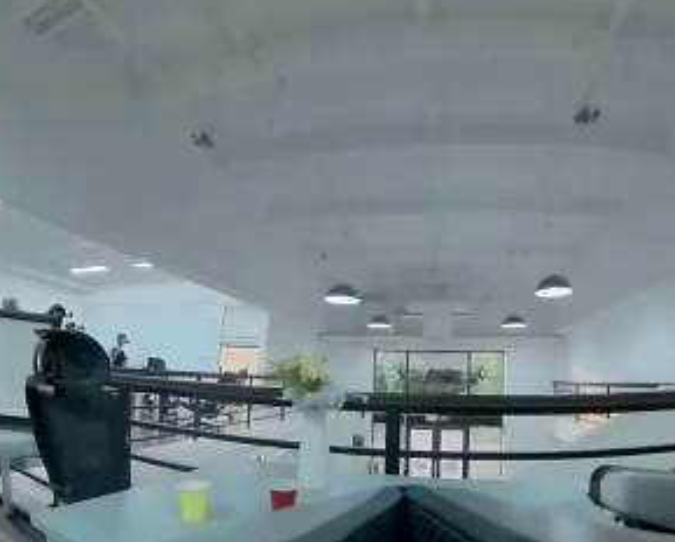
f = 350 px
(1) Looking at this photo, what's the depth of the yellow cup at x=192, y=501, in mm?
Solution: The range from the camera to the yellow cup at x=192, y=501 is 651mm.
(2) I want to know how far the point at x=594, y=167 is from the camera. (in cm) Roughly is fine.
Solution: Looking through the camera, the point at x=594, y=167 is about 341cm away.
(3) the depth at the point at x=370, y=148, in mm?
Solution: The point at x=370, y=148 has a depth from the camera of 3911mm.
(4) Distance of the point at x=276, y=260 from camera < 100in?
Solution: No
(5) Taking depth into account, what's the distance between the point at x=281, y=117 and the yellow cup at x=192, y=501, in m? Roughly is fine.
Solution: The distance of the point at x=281, y=117 from the yellow cup at x=192, y=501 is about 3.63m.
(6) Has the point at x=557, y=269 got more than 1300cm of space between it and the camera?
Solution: No
